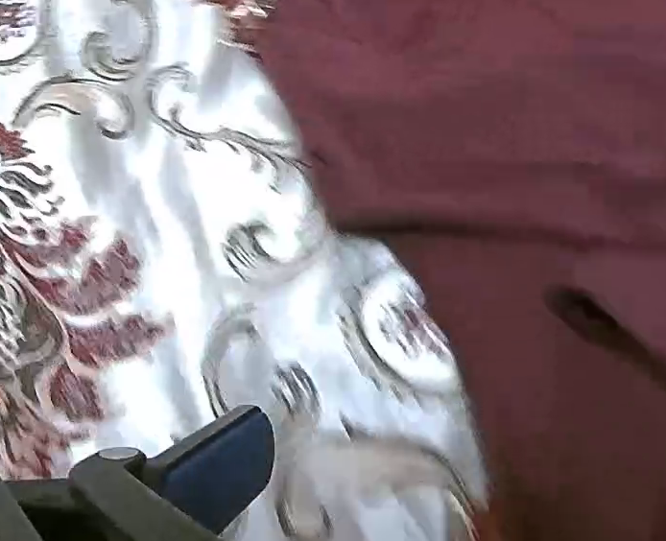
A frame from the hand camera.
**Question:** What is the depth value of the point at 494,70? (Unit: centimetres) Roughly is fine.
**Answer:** That's 35 centimetres.

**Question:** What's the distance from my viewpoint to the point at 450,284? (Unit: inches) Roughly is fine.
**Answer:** I'd estimate 12 inches.

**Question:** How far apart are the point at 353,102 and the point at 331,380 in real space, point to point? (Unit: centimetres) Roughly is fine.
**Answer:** It comes to 15 centimetres.

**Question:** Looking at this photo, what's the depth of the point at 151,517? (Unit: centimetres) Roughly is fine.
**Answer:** Close to 9 centimetres.

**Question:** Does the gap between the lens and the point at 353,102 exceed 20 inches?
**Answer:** No.

